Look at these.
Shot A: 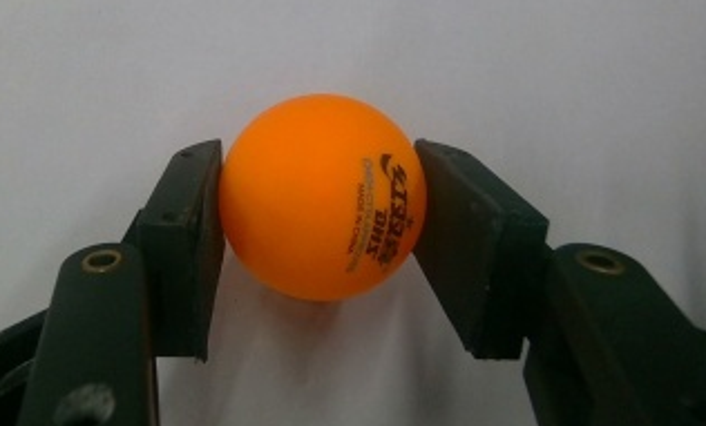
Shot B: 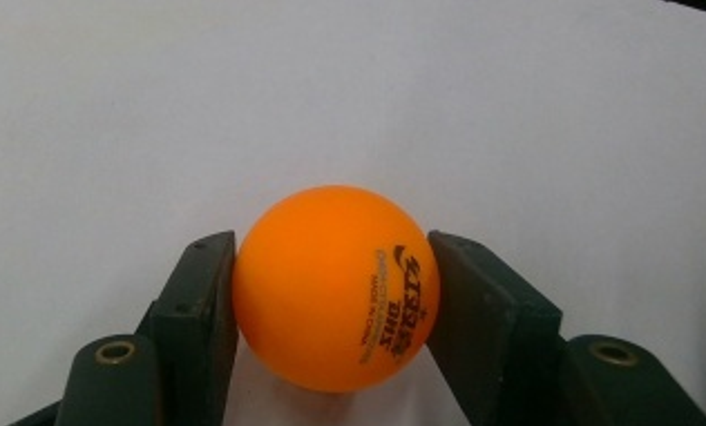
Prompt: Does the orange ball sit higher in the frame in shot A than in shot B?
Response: Yes

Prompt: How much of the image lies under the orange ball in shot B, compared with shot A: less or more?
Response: Less

